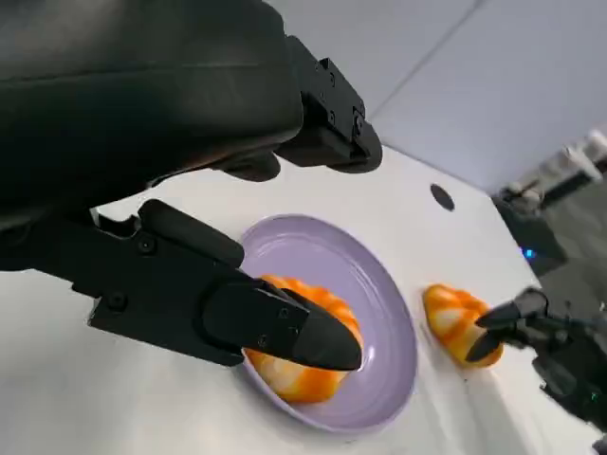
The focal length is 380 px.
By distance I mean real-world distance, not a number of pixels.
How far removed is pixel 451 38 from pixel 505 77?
111mm

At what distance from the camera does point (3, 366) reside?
209mm

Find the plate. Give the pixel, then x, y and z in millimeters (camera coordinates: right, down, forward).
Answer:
(379, 314), at (71, 86, 375)

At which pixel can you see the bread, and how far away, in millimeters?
[303, 380], 255 millimeters

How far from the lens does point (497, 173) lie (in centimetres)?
69.1

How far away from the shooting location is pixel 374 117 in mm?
577

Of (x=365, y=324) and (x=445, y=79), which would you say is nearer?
(x=365, y=324)

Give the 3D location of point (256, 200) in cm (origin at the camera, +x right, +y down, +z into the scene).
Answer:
(-5.4, -3.0, 39.2)

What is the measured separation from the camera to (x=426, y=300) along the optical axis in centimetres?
43.0

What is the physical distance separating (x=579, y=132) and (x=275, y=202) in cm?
55.2

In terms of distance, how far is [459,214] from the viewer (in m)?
0.617

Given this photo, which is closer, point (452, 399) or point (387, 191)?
point (452, 399)

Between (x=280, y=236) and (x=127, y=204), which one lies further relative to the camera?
(x=280, y=236)

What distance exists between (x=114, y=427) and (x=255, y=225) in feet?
0.597

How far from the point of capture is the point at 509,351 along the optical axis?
467 mm

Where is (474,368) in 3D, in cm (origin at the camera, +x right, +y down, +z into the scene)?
(18.4, 15.5, 41.1)

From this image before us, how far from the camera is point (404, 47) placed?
48.7cm

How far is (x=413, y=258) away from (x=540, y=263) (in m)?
0.664

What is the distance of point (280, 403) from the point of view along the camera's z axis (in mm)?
248
